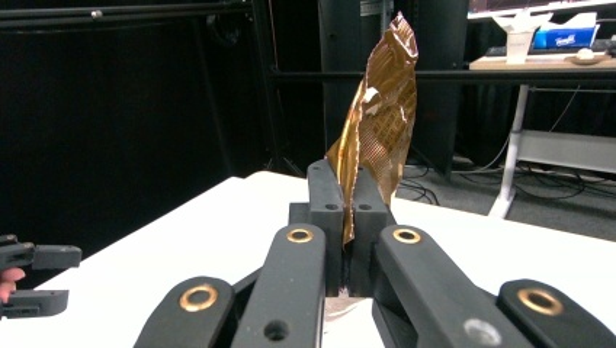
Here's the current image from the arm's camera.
the foil wrapper seen at x=381, y=119 depth value (mm) = 108
real distance the foil wrapper seen at x=381, y=119 to the surface at x=214, y=147 (mm) = 1351
camera depth of the surface at x=214, y=147 (mm) = 1383
the surface at x=330, y=112 minus the surface at x=48, y=61 depth (mm) = 588
the surface at x=77, y=238 z distance from camera (mm) = 997
farthest of the surface at x=513, y=238 and the surface at x=111, y=224 = surface at x=111, y=224
the surface at x=76, y=283 depth from viewpoint (mm) = 440
